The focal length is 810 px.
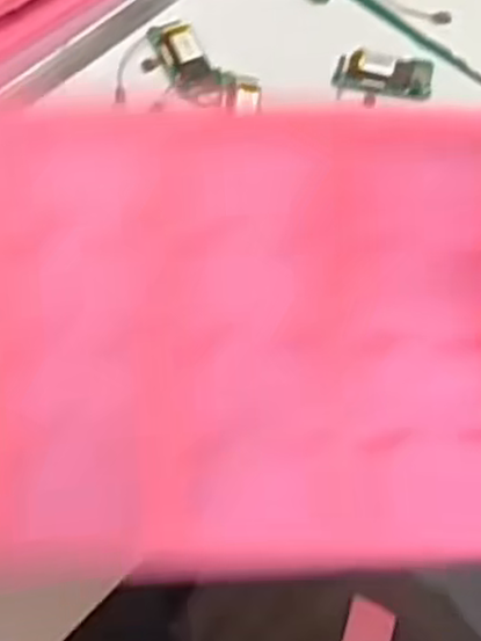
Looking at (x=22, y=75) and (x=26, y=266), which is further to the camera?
(x=22, y=75)

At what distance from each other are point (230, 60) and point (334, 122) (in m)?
0.235

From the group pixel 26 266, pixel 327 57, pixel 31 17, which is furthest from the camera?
pixel 327 57

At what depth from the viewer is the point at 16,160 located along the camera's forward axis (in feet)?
1.340

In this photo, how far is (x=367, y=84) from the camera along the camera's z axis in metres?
0.628

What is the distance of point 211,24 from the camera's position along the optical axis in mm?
640

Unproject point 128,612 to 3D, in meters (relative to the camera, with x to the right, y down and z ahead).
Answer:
(-0.096, 0.248, 0.691)

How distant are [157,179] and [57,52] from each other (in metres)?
0.226

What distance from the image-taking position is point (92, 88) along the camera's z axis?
614 millimetres

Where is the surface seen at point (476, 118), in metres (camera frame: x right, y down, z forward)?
(0.114, -0.099, 0.403)

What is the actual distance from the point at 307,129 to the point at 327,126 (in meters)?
0.010

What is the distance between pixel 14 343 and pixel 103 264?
62 millimetres

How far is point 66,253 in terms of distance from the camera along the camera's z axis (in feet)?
1.373

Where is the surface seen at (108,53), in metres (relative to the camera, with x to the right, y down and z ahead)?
(-0.104, -0.210, 0.629)

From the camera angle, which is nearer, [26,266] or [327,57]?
[26,266]

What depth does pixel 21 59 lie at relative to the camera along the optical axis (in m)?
0.582

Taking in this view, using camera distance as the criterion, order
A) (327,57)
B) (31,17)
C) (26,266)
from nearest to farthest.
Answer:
(26,266) → (31,17) → (327,57)

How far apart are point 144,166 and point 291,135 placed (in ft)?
0.262

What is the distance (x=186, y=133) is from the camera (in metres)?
0.432

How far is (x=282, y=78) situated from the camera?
0.631 metres

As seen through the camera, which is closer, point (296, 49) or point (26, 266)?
point (26, 266)

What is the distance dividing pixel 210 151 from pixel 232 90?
0.202 m

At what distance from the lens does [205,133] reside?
1.418ft
